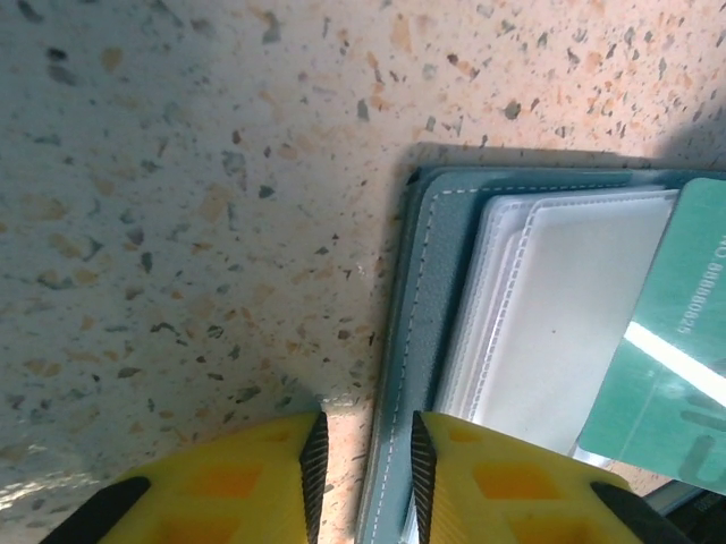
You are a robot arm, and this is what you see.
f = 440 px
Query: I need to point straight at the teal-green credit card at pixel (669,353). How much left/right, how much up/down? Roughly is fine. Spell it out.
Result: Right eight centimetres and up zero centimetres.
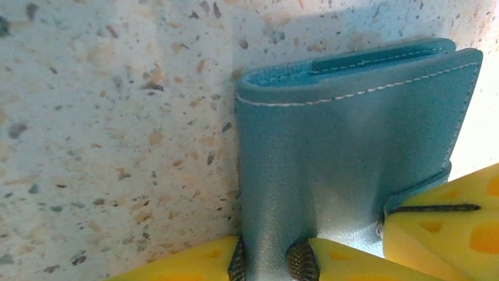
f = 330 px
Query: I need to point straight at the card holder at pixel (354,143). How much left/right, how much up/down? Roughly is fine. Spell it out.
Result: Right two centimetres and up four centimetres.
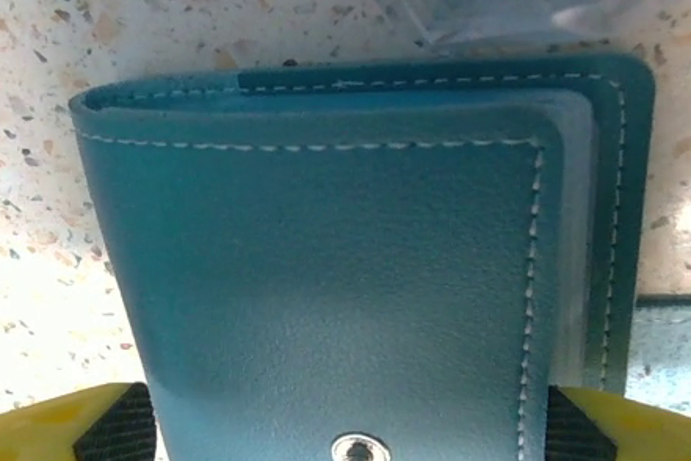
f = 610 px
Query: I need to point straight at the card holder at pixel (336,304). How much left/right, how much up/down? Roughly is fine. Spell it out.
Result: Left zero centimetres and up two centimetres.
